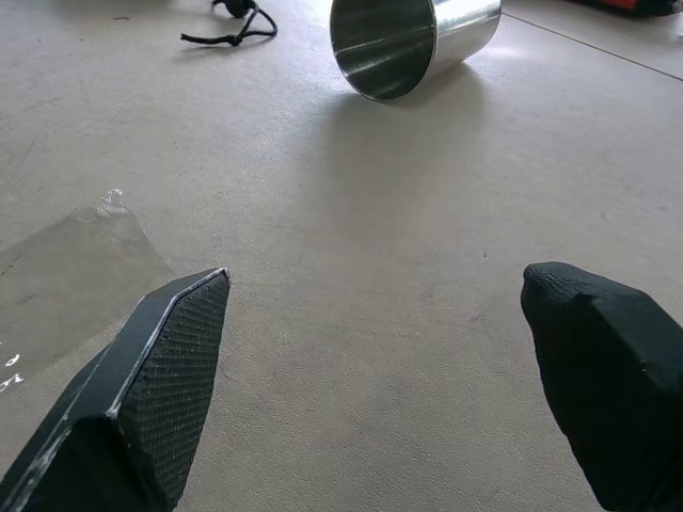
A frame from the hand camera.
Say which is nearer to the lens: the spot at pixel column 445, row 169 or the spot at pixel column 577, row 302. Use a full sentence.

Between the spot at pixel column 577, row 302 and the spot at pixel column 445, row 169, the nearer to the camera turns out to be the spot at pixel column 577, row 302.

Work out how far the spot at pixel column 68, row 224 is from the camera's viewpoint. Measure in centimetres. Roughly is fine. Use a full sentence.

The picture puts the spot at pixel column 68, row 224 at a depth of 15 cm.

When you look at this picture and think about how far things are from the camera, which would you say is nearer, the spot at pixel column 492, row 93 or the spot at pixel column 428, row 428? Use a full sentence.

Between the spot at pixel column 492, row 93 and the spot at pixel column 428, row 428, the one closer to the camera is the spot at pixel column 428, row 428.

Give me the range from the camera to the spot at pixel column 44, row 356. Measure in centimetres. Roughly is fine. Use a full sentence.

The z-distance from the camera to the spot at pixel column 44, row 356 is 12 cm.

